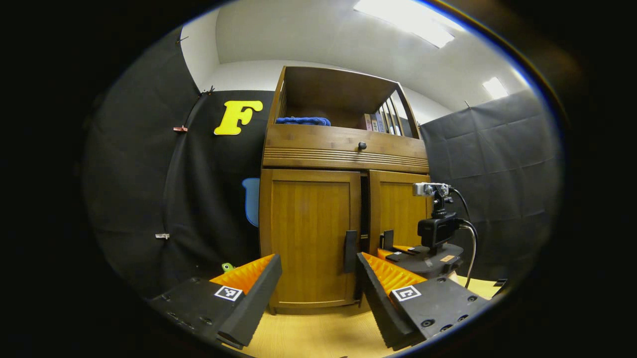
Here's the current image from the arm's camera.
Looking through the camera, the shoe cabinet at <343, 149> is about 45.9 cm away.
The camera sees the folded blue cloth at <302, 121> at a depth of 51.3 cm.
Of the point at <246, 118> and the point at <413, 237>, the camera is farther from the point at <246, 118>.
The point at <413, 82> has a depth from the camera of 172.6 cm.
